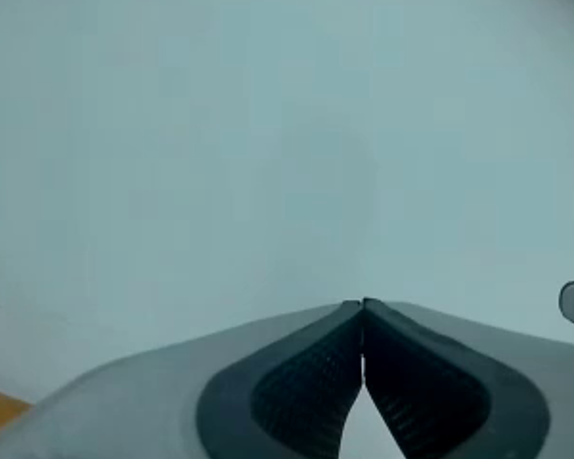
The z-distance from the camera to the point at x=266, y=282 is 0.519 m.
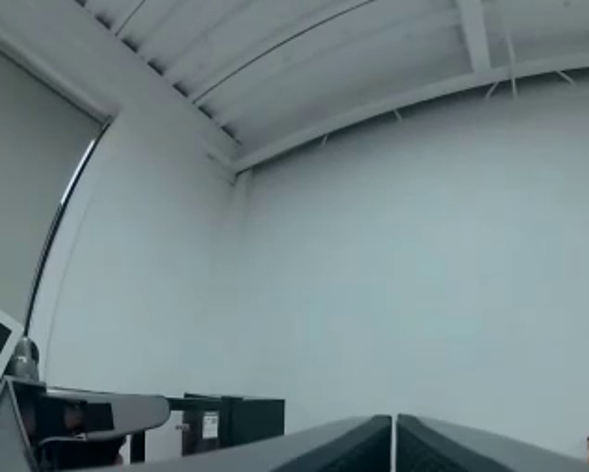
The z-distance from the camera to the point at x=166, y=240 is 1.722 m.
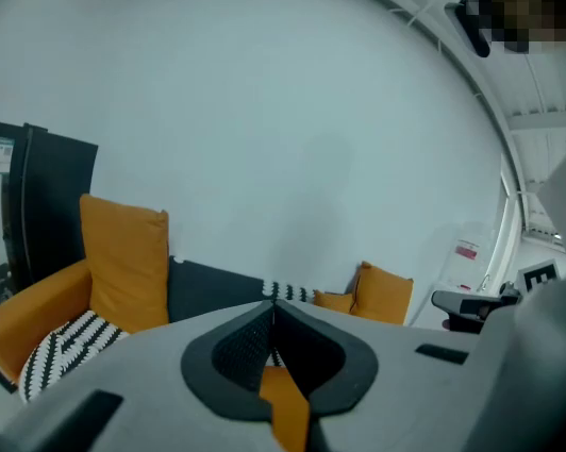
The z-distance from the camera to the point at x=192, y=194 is 0.527 m.
